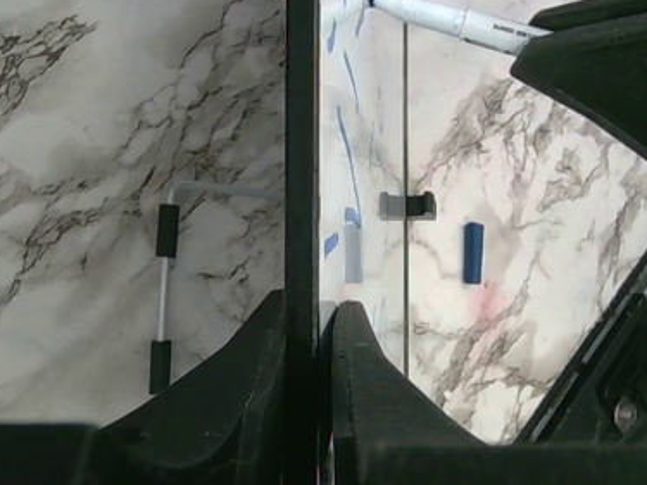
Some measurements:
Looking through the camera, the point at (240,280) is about 14.5 inches away.
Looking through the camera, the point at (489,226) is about 19.1 inches away.
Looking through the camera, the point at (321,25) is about 4.8 inches away.
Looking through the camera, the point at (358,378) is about 3.8 inches away.
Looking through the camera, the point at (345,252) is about 6.1 inches away.
